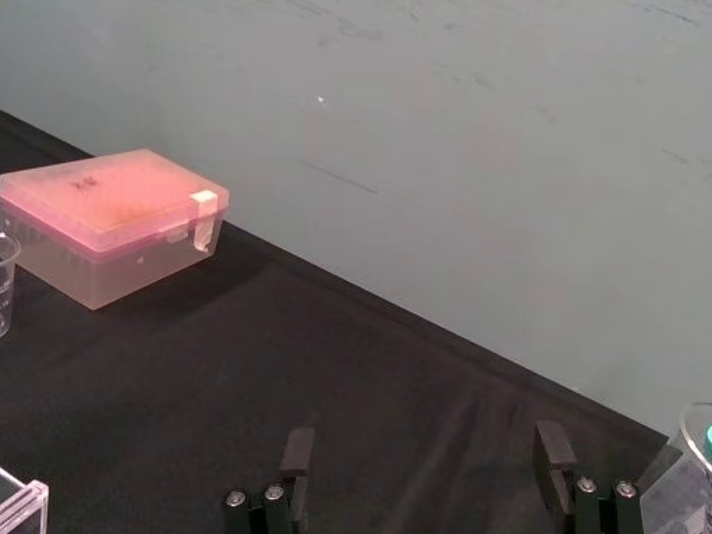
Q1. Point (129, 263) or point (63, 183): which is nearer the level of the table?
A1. Point (129, 263) is lower.

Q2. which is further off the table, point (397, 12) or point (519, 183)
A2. It's point (397, 12).

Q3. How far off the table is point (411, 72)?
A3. Its height is 12.9 centimetres.

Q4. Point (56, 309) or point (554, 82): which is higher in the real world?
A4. Point (554, 82) is higher.

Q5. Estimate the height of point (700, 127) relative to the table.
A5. It's 18.7 centimetres up.

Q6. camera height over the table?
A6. The camera is at 23.0 centimetres.

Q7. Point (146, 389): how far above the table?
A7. Its height is 0.0 centimetres.

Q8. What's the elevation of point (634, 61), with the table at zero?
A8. It's 22.4 centimetres up.

